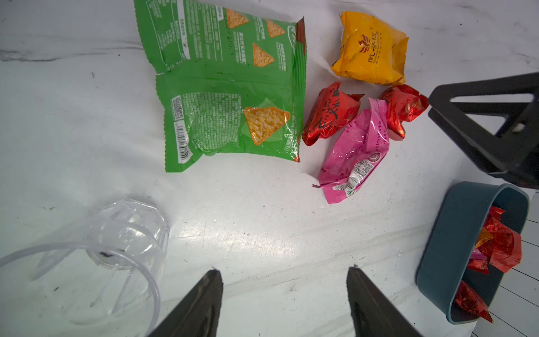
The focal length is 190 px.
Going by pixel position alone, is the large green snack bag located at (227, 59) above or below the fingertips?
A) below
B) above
B)
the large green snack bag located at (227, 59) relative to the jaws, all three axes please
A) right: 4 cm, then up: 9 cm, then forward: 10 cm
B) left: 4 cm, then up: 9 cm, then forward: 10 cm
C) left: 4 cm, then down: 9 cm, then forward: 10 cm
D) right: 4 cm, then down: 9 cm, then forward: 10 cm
B)
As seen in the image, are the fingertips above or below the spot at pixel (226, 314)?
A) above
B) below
A)
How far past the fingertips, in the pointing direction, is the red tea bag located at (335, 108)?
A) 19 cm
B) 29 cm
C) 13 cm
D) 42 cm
C)
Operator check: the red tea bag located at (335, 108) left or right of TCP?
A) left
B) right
B)
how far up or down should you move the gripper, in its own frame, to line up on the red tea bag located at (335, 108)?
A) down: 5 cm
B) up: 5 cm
B)
